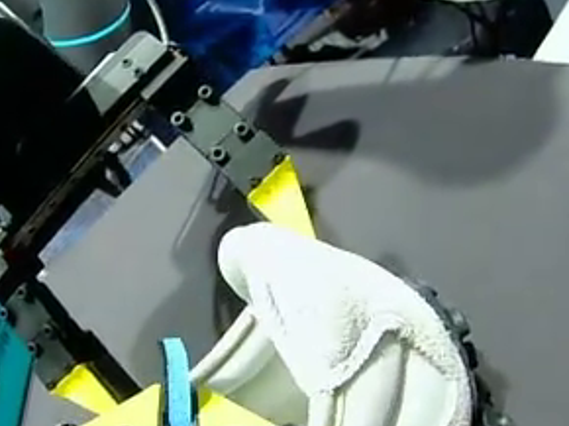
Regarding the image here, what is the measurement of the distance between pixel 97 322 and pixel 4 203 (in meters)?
0.34

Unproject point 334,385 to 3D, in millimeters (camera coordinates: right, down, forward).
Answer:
(12, 37, 84)

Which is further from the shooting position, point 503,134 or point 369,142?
point 369,142

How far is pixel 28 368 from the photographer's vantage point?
1.527 ft

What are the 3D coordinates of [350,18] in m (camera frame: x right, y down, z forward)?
(0.624, -1.649, 3.273)

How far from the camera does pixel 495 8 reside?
5.659ft

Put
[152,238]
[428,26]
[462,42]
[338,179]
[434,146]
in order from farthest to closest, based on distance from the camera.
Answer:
[428,26], [462,42], [152,238], [338,179], [434,146]

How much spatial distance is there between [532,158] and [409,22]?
2.83 meters

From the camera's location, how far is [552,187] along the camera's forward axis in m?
0.20

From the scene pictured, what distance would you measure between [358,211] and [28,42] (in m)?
0.24

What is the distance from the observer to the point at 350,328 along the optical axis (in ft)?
0.29

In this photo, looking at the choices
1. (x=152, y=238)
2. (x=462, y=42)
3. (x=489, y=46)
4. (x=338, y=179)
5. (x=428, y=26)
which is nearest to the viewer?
(x=338, y=179)

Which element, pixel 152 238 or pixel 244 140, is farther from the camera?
pixel 152 238

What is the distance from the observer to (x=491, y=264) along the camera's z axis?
0.19 metres

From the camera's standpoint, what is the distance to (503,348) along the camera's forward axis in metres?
0.16

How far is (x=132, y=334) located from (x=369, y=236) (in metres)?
0.25

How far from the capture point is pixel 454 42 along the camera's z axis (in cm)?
201.0

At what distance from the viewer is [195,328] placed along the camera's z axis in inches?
12.39

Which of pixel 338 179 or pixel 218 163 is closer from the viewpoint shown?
pixel 218 163

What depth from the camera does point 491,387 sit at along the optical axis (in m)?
0.15

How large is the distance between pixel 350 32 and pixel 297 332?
341.1cm

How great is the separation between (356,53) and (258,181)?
2.87 m

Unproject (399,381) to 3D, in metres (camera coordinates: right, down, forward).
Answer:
(0.029, 0.039, 0.091)
